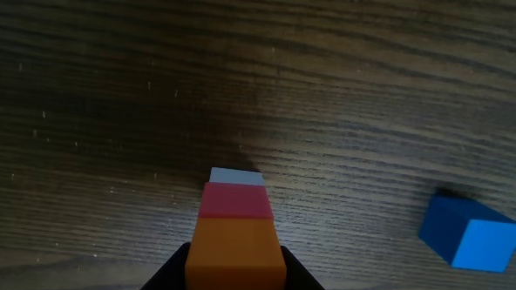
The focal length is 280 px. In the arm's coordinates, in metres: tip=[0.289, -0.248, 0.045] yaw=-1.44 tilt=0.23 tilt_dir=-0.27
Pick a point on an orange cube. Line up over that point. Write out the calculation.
Orange cube: at (235, 248)
Spot straight below the gripper: (231, 261)
Gap right in the image ≈ 0.001 m
Gap up in the image ≈ 0.013 m
Image right, in the arm's axes = (cos(yaw), sin(yaw)) = (cos(-1.44), sin(-1.44)) = (0.130, -0.991)
Image up, in the arm's axes = (-sin(yaw), cos(yaw)) = (0.991, 0.130)
Move = gap right · image right + gap up · image up = 0.001 · (0.130, -0.991) + 0.013 · (0.991, 0.130) = (0.013, 0.001) m
New position = tip + move = (0.289, -0.248) + (0.013, 0.001) = (0.302, -0.247) m
Length of the move = √(0.013² + 0.001²) = 0.013 m
Lined up before moving (within 0.02 m)? 0.013 < 0.02, so yes
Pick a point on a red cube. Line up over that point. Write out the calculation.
Red cube: at (235, 201)
Spot straight below the gripper: (231, 261)
Gap right in the image ≈ 0.001 m
Gap up in the image ≈ 0.017 m
Image right, in the arm's axes = (cos(yaw), sin(yaw)) = (cos(-1.44), sin(-1.44)) = (0.130, -0.991)
Image up, in the arm's axes = (-sin(yaw), cos(yaw)) = (0.991, 0.130)
Move = gap right · image right + gap up · image up = 0.001 · (0.130, -0.991) + 0.017 · (0.991, 0.130) = (0.017, 0.001) m
New position = tip + move = (0.289, -0.248) + (0.017, 0.001) = (0.306, -0.247) m
Length of the move = √(0.017² + 0.001²) = 0.017 m
Lined up before moving (within 0.02 m)? 0.017 < 0.02, so yes
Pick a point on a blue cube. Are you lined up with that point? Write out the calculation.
Blue cube: at (468, 232)
Spot straight below the gripper: (231, 261)
Gap right in the image ≈ 0.109 m
Gap up in the image ≈ -0.006 m (measured parallel to the ground, though from here the point appears above the landing spot)
Image right, in the arm's axes = (cos(yaw), sin(yaw)) = (cos(-1.44), sin(-1.44)) = (0.130, -0.991)
Image up, in the arm's axes = (-sin(yaw), cos(yaw)) = (0.991, 0.130)
Move = gap right · image right + gap up · image up = 0.109 · (0.130, -0.991) + (-0.006) · (0.991, 0.130) = (0.008, -0.109) m
New position = tip + move = (0.289, -0.248) + (0.008, -0.109) = (0.297, -0.357) m
Length of the move = √(0.008² + (-0.109)²) = 0.109 m
Lined up (within 0.02 m)? 0.109 ≥ 0.02, so no
